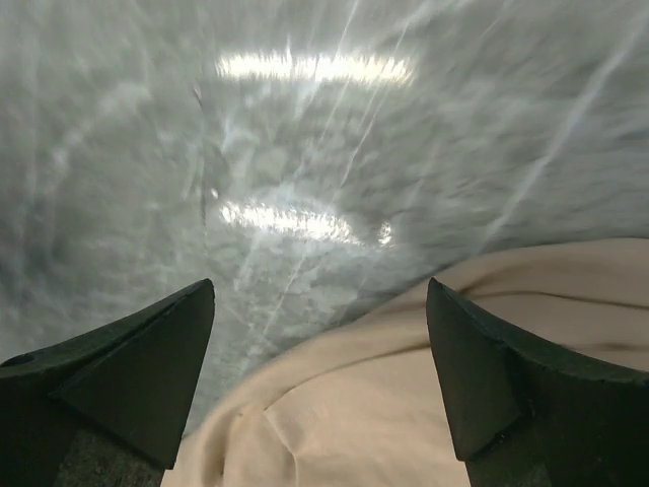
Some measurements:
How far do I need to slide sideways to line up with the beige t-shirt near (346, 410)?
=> 1.2 cm to the right.
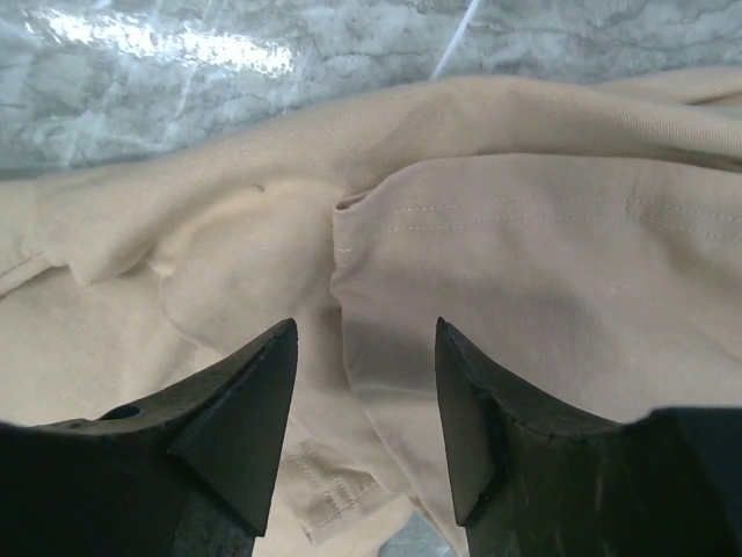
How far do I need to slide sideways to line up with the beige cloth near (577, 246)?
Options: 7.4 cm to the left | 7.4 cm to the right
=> 7.4 cm to the right
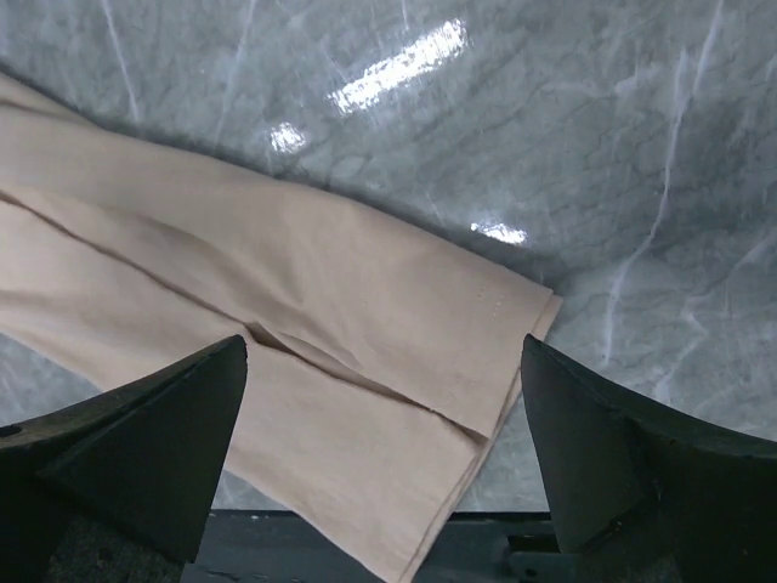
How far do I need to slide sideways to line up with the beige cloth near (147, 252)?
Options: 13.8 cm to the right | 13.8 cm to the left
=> 13.8 cm to the left
